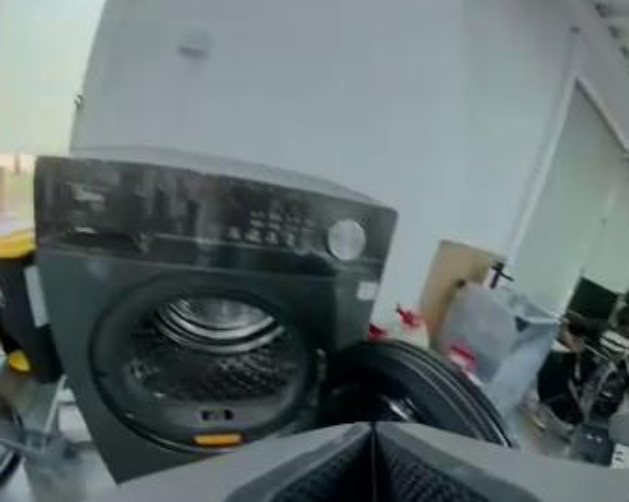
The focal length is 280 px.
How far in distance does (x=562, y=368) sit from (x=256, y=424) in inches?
78.71

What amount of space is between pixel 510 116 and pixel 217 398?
6.117ft

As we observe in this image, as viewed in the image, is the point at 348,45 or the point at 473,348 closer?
the point at 348,45

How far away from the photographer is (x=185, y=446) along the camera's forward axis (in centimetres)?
52.8

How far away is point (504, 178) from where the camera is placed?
1.43 m

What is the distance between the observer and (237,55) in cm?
95.0

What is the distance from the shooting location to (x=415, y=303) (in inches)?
61.08

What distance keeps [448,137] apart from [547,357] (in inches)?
66.03

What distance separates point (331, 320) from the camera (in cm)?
51.7

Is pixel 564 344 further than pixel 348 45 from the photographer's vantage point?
Yes

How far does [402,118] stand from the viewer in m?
1.17

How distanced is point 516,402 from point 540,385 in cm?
33.9

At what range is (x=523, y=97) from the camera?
50.15 inches

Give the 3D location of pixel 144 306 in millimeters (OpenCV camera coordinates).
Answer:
(-276, 83, 431)

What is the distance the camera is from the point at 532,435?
1.26m

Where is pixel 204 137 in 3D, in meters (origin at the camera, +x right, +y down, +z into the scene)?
(-0.412, -0.421, 1.023)

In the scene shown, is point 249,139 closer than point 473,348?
Yes

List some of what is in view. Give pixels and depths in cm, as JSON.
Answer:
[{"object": "steel drum", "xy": [217, 342], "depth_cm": 57.8}]
